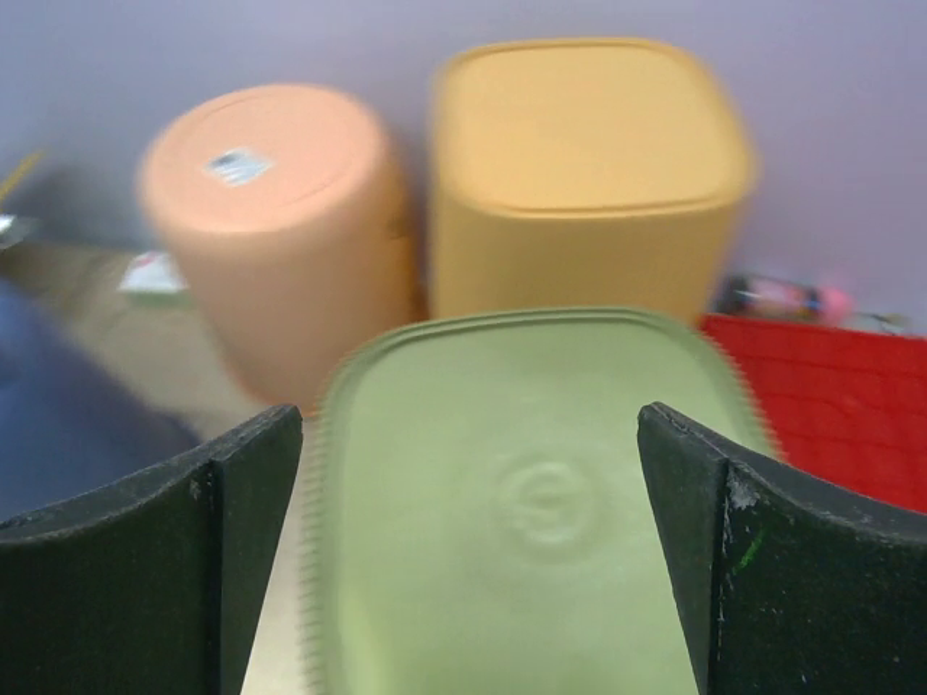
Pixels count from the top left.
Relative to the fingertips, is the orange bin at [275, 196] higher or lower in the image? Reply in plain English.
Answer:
The orange bin at [275, 196] is higher in the image.
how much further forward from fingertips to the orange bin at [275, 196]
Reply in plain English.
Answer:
27.6 centimeters from the fingertips.
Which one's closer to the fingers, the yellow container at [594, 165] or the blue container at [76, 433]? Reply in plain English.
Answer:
The yellow container is nearest.
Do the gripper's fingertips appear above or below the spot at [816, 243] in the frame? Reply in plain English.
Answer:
The gripper's fingertips appear below the spot at [816, 243] in the frame.
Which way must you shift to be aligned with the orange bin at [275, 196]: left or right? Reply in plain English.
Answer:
Hmm, left.
